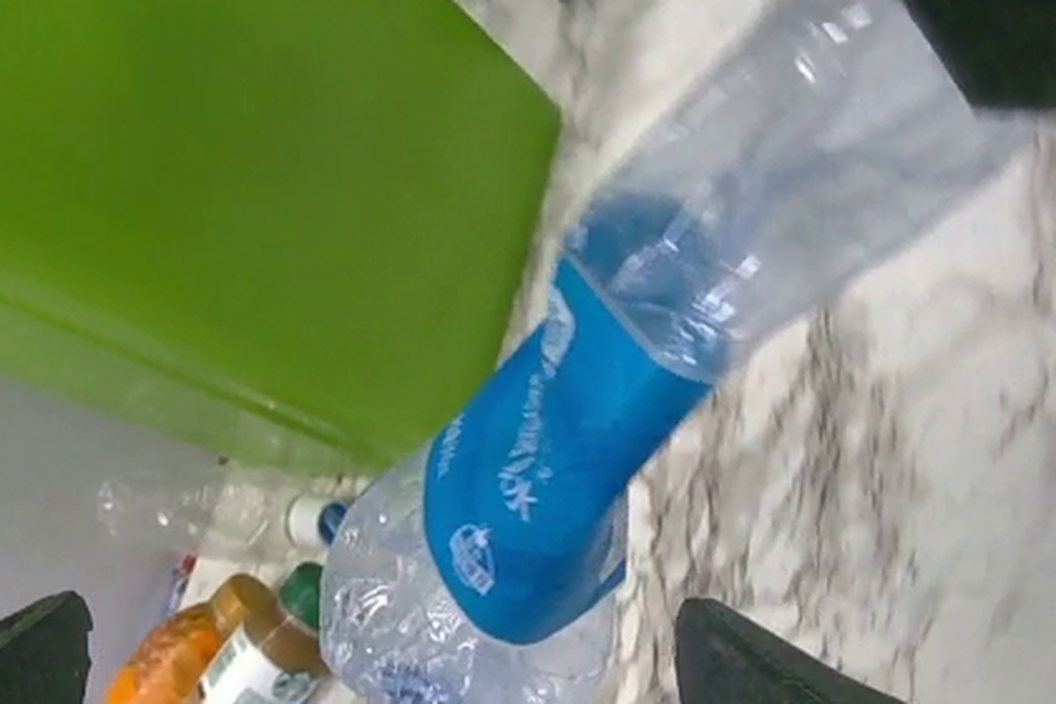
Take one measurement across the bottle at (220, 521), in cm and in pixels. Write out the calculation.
Physical size: about 5.7 cm
Endpoints: (219, 556), (223, 476)
Size in pixels = sqrt((223 - 219)^2 + (556 - 476)^2) = 80 px
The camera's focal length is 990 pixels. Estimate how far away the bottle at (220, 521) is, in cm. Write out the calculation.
Depth = focal length * physical size / size in pixels = 990 * 5.7 / 80 = 70.5 cm
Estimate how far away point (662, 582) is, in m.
0.394
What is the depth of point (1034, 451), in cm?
30.5
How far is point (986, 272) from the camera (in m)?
0.337
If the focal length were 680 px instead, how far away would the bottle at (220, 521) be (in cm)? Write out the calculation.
Depth = focal length * physical size / size in pixels = 680 * 5.7 / 80 = 48.5 cm
